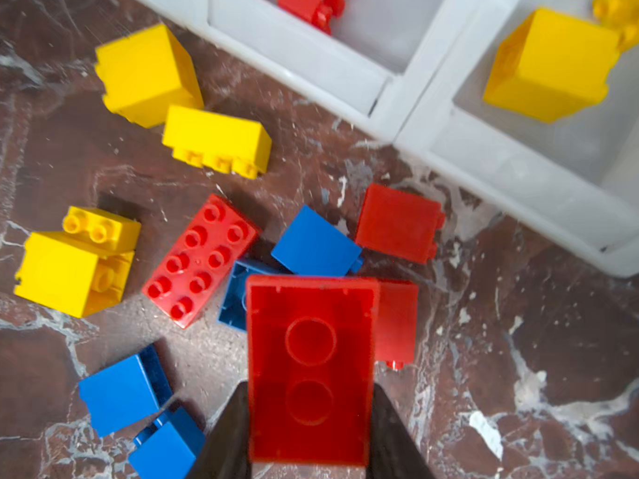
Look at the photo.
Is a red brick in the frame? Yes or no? Yes
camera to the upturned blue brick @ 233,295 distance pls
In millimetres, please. The upturned blue brick @ 233,295 lies at roughly 170 mm from the camera.
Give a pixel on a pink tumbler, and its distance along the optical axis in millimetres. I don't see the pink tumbler anywhere in the frame.
